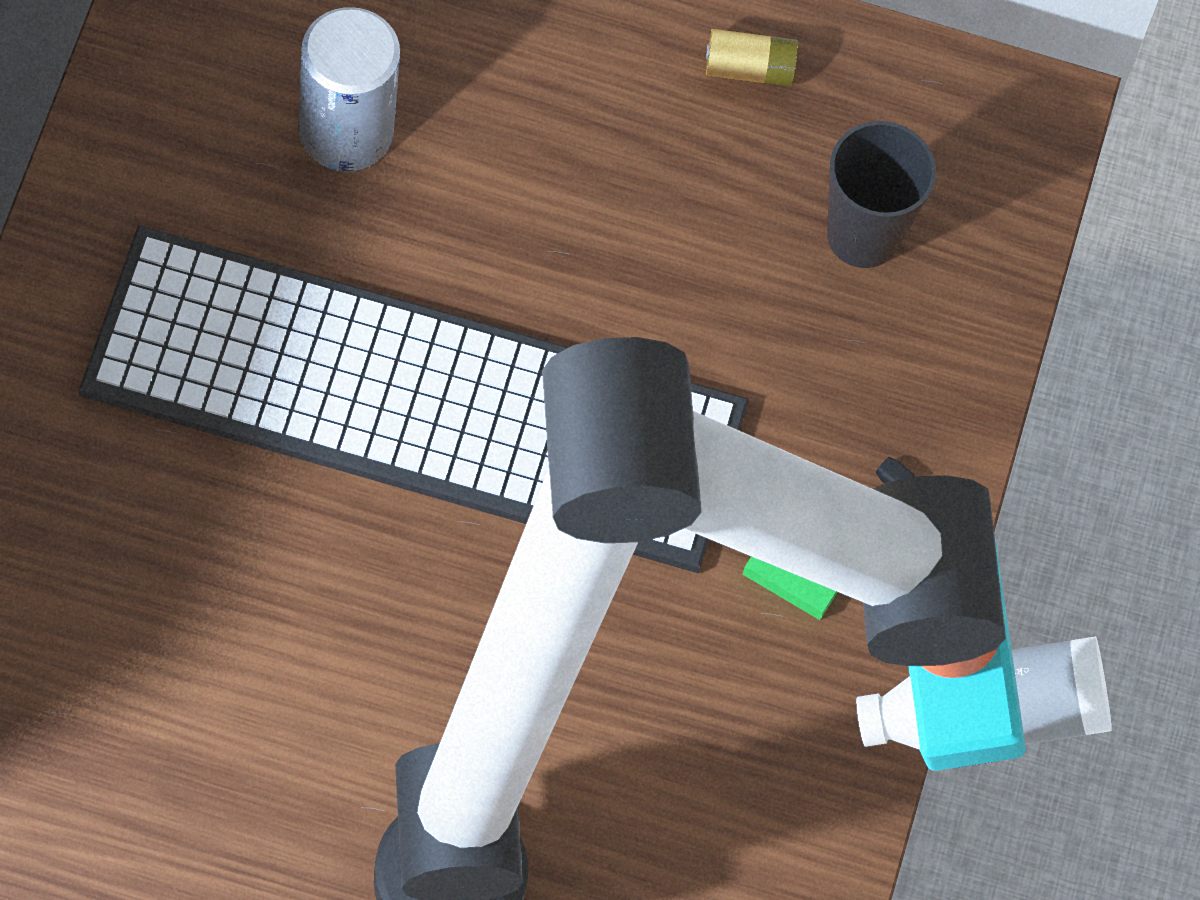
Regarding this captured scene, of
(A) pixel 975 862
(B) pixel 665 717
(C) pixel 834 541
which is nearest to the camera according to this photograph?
(C) pixel 834 541

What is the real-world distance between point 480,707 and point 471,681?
0.02 m

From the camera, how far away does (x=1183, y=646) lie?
4.02 metres

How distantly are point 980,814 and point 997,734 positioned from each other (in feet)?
4.65

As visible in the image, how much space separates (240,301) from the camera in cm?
307.4

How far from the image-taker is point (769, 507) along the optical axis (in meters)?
2.33

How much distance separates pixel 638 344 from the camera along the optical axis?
2272 millimetres

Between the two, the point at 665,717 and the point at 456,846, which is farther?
the point at 665,717

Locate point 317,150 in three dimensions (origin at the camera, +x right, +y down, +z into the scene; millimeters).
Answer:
(-194, -206, 3116)

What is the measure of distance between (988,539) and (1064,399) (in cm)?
168.4

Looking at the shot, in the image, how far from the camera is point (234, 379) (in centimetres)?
304.7

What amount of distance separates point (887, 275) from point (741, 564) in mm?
243

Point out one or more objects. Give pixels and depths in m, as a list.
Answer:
- block (791, 587): 3.021 m
- cup (876, 191): 3.137 m

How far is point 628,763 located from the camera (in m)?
2.98

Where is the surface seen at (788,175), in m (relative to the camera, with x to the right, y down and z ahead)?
(0.132, -0.192, 3.161)

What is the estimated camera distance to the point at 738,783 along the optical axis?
9.770 ft

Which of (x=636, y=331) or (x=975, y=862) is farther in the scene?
(x=975, y=862)

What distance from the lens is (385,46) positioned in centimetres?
303.8
